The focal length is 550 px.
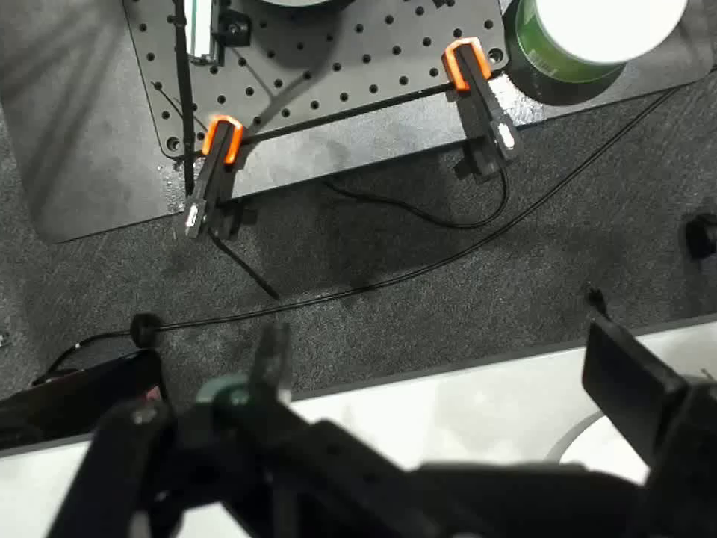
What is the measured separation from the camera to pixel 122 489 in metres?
0.087

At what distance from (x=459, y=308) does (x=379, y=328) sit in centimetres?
17.2

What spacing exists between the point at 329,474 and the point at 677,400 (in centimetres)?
8.4

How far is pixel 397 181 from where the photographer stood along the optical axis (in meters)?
1.141

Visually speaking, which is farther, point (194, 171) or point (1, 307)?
point (1, 307)

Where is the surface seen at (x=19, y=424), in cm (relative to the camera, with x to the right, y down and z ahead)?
(-44.5, 20.4, 69.5)

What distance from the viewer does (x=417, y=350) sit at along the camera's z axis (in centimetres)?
116.7

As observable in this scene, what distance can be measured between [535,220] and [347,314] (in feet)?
1.414

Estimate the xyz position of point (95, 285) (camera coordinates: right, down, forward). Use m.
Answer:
(-0.597, 0.036, 1.212)

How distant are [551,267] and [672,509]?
112.0 cm

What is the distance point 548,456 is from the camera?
492 millimetres

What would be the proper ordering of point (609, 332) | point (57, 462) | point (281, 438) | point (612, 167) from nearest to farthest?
point (281, 438) < point (609, 332) < point (57, 462) < point (612, 167)

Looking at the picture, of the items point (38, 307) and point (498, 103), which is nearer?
point (498, 103)

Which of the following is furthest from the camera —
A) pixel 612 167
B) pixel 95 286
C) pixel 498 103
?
pixel 95 286

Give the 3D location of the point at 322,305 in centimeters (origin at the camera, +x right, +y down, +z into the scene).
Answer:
(-7.8, 7.8, 116.7)

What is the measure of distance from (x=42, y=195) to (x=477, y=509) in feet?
1.660

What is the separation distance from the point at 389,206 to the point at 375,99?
0.692 m

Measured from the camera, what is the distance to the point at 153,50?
18.10 inches

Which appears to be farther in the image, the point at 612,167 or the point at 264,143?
the point at 612,167

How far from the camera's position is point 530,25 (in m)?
0.418

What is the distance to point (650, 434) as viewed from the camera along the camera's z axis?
13.1cm

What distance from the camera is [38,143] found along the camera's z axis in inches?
18.72

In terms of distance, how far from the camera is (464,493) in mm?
90
